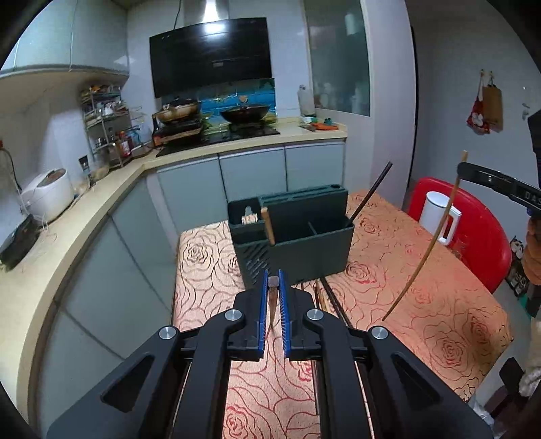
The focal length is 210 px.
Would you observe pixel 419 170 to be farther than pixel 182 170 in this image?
Yes

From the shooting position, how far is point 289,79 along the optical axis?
1339mm

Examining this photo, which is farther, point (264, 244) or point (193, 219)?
point (193, 219)

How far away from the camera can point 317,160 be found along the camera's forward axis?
3.882ft

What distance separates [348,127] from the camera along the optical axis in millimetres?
1074

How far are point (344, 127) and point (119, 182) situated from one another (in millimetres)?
1257

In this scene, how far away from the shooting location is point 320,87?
127.7cm

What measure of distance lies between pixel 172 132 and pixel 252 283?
108.5 cm

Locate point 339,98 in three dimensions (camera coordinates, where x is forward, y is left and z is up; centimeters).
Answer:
(107.6, -43.6, 78.8)

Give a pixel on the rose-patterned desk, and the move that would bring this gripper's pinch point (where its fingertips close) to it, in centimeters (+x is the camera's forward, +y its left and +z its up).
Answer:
(423, 304), offset (17.3, -29.9, -12.2)

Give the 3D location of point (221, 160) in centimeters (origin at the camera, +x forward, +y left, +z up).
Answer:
(107.2, 26.4, 34.7)

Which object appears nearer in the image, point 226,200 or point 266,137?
point 266,137

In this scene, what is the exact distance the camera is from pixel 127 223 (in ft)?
2.537

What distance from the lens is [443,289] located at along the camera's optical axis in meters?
0.317

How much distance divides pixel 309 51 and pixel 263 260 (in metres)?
1.695

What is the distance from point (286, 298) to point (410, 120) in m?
1.222

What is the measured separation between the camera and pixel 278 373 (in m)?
0.252

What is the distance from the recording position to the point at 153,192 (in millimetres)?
1077

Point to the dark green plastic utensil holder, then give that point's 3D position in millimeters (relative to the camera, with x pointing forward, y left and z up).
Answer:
(304, 243), at (337, -57, -32)
